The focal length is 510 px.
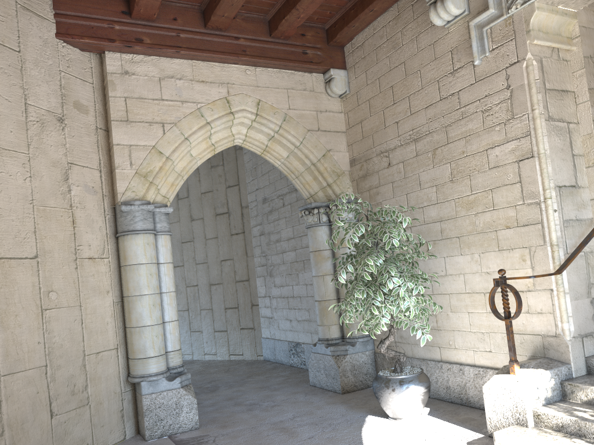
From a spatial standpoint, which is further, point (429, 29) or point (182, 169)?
point (182, 169)

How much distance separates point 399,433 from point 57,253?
2.53 m

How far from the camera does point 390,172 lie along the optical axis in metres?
4.34

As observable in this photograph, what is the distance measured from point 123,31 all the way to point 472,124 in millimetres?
2661

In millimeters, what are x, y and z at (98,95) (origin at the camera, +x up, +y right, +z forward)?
(1177, -1542, 3999)

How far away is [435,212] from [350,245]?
898 millimetres

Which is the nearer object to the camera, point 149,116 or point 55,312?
point 55,312

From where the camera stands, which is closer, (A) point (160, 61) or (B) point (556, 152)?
(B) point (556, 152)

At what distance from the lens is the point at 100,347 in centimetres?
369

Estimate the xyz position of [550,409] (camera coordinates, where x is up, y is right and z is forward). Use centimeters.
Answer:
(-88, 137, 277)

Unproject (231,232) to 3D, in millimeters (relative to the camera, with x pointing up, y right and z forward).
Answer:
(195, -932, 7274)

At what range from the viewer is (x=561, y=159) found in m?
3.14

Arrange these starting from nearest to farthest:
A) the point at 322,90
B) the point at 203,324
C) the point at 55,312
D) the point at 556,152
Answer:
1. the point at 556,152
2. the point at 55,312
3. the point at 322,90
4. the point at 203,324

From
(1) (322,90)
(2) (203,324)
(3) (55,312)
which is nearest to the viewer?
(3) (55,312)

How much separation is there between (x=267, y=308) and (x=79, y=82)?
12.5 ft

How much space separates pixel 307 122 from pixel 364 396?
2.47 metres

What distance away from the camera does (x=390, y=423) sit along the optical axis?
139 inches

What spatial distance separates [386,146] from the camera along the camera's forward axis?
436 cm

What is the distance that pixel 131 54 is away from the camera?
4016 millimetres

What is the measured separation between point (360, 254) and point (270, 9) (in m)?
2.28

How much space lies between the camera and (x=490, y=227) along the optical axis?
11.3 ft

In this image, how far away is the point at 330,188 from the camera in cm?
481

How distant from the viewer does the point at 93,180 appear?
3826 mm
